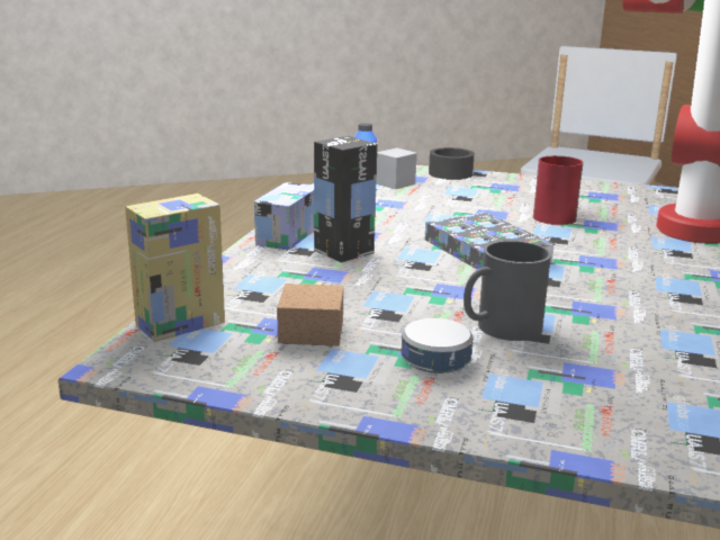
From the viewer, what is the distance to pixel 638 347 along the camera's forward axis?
1.043m

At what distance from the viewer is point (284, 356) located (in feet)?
3.275

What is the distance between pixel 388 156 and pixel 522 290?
2.335ft

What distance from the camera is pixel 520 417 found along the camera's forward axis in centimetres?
88.0

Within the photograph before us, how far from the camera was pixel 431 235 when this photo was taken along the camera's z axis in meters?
1.380

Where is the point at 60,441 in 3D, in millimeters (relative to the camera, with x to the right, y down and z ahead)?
(-780, 447, 2119)

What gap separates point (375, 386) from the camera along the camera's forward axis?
935 millimetres

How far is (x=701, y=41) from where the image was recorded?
4.298ft

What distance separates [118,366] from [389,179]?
2.806 feet

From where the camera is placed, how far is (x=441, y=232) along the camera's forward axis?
4.431 feet

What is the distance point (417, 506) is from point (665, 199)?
0.872 meters

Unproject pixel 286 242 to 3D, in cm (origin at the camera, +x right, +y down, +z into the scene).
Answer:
(-12.0, -4.5, 133.8)

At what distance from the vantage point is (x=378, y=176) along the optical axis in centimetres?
170.8

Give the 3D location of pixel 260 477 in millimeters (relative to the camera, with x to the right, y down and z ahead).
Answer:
(-242, 505, 2000)

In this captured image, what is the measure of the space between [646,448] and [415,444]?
0.230 m

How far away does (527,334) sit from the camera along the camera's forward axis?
1.050 meters

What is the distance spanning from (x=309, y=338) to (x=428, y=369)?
0.514 feet

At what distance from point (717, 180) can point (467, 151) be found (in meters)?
0.556
